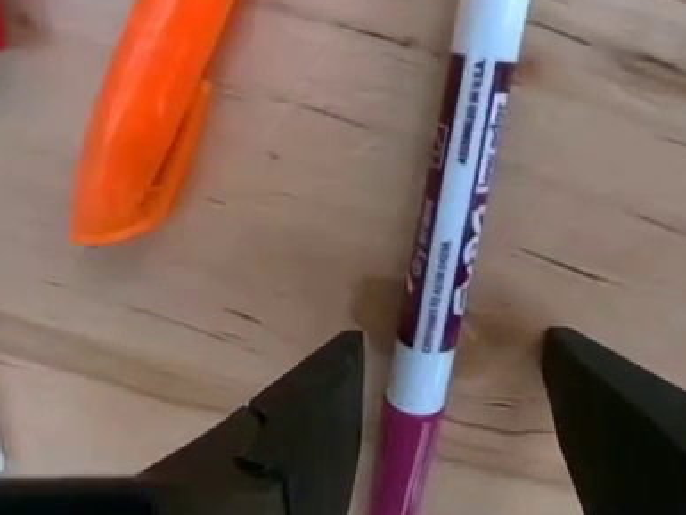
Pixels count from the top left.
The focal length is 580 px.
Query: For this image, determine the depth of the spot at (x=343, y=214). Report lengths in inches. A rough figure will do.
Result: About 4 in.
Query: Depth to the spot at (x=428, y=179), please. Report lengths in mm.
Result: About 87 mm.
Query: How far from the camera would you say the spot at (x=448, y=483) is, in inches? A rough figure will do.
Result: About 4 in.
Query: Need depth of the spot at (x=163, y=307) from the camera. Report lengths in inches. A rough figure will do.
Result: About 4 in.
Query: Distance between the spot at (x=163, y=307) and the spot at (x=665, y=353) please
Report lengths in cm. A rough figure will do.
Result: About 9 cm.
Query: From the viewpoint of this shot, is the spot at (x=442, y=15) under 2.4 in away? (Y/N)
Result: N.
